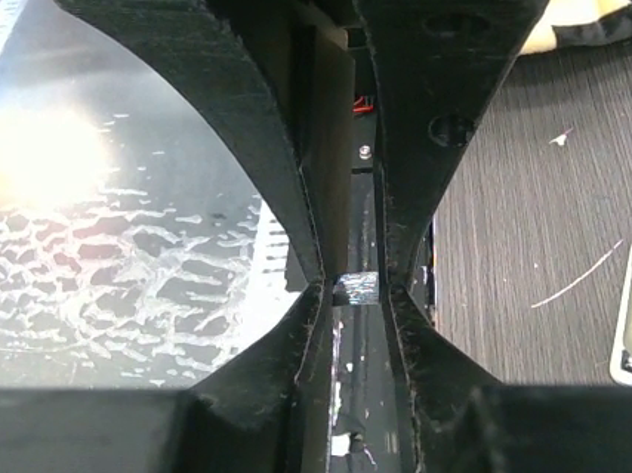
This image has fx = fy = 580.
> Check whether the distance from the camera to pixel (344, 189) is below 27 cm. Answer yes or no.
yes
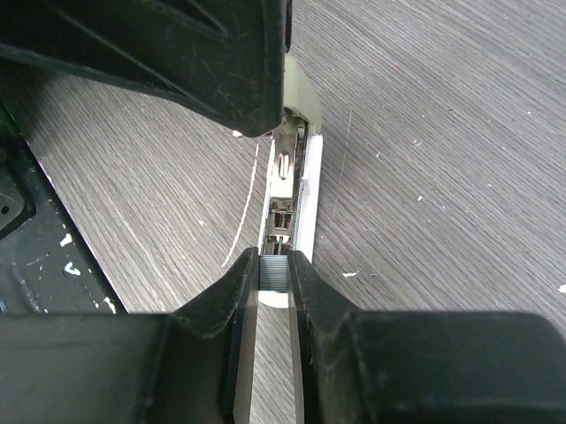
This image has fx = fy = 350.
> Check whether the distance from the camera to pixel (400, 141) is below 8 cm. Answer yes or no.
no
